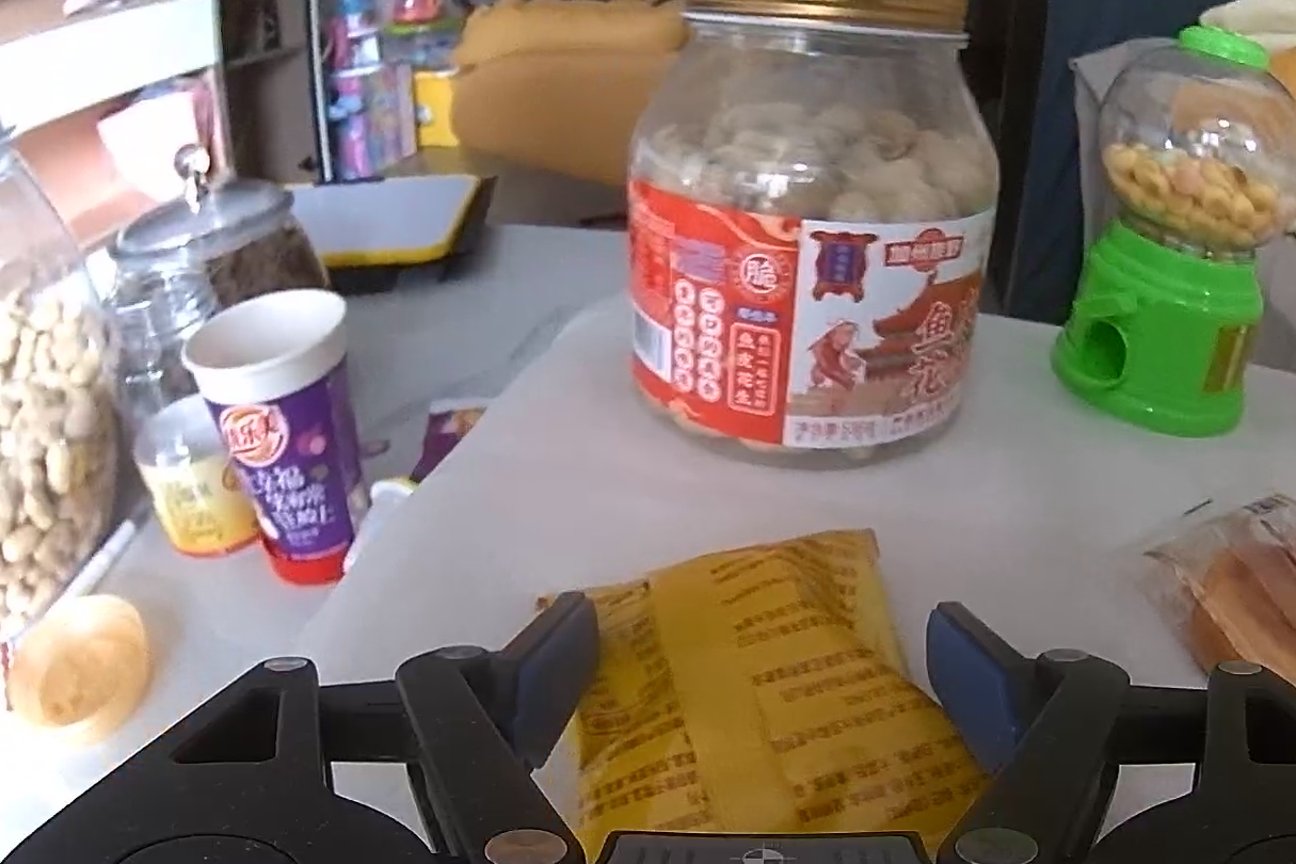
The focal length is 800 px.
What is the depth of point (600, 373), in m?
0.290
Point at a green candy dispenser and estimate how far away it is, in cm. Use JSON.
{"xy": [1204, 141], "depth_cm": 23.4}
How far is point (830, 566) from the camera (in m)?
0.160
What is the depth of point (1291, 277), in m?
0.742
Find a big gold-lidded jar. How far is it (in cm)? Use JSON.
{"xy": [813, 156], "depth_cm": 20.6}
